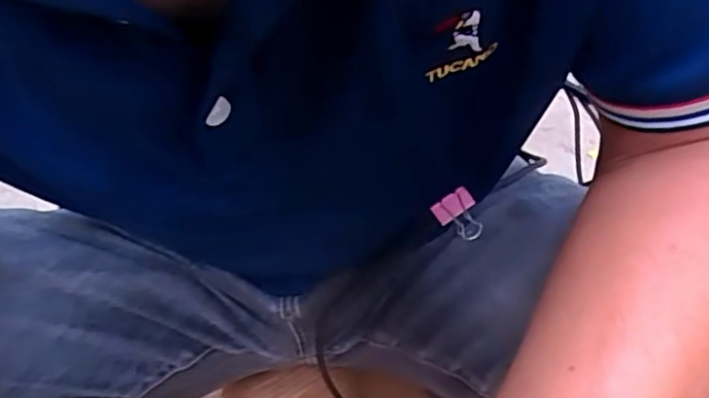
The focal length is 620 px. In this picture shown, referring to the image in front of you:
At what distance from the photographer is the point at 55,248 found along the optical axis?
41.6cm

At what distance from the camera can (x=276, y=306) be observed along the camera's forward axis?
0.421m

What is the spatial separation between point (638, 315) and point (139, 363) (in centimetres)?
34.2

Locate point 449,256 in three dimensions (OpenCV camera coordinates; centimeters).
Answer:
(6.3, 3.8, 41.1)

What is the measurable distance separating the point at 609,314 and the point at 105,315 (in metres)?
0.330

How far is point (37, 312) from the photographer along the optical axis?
387mm

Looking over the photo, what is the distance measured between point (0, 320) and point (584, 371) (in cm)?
32.8

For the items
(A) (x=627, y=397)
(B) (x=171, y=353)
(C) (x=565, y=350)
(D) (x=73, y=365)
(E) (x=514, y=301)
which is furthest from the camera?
(B) (x=171, y=353)

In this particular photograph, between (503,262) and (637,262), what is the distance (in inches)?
5.77

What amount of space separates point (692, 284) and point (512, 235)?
167mm

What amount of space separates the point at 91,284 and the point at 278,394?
0.232 metres

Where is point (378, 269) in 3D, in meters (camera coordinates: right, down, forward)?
(0.017, 0.049, 0.435)

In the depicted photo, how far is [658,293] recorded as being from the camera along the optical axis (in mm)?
209

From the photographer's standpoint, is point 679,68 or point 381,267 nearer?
point 679,68

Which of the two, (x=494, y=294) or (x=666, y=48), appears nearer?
(x=666, y=48)

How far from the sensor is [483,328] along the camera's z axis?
1.242 ft

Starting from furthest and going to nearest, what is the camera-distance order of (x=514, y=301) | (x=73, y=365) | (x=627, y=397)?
(x=73, y=365)
(x=514, y=301)
(x=627, y=397)

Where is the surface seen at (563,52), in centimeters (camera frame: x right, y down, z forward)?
(7.9, -5.5, 23.3)

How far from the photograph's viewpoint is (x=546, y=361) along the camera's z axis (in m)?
0.212

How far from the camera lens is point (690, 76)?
0.734 feet

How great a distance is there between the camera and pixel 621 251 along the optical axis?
229 millimetres

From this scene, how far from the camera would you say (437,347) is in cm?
41.1

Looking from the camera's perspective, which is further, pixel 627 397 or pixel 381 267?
pixel 381 267
